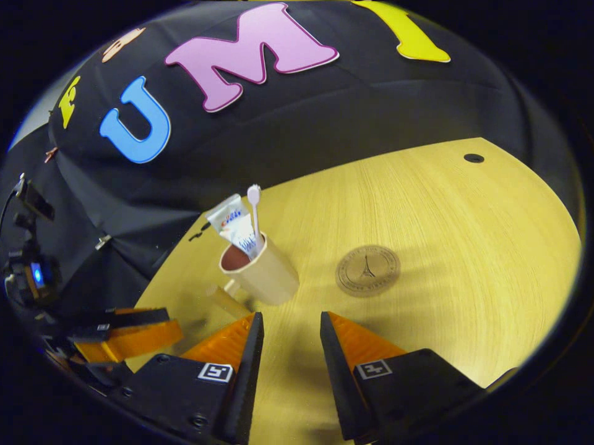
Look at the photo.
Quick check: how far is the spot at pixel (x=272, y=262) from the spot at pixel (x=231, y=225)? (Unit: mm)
Around 72 millimetres, point to point.
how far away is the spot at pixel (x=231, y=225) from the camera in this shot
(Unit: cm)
Roughly 23.7 centimetres.
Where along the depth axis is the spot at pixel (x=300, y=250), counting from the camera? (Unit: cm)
The camera is 34.5 centimetres from the spot at pixel (x=300, y=250).
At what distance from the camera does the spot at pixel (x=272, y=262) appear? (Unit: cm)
The spot at pixel (x=272, y=262) sits about 23.3 centimetres away.
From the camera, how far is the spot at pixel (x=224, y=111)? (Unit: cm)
About 42.4 centimetres.
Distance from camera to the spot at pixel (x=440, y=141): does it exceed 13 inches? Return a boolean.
True
